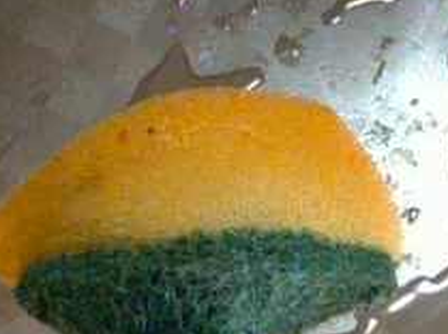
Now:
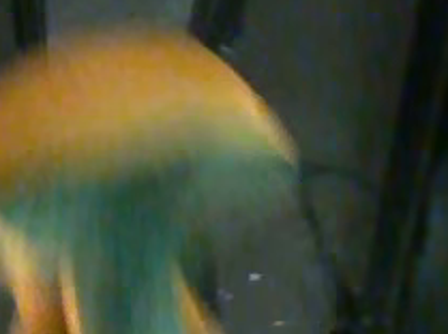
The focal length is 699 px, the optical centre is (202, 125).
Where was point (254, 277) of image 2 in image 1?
out of view
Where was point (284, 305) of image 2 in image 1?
out of view
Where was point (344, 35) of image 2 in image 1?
out of view
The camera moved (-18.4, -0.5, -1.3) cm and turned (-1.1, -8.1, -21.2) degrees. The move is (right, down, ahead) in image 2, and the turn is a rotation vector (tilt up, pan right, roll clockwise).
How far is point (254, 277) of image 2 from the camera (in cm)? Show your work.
In image 1: out of view, so can't triangulate
Estimated depth ≈ 19.7 cm
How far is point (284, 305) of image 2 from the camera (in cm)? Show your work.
In image 1: out of view, so can't triangulate
Estimated depth ≈ 20.2 cm
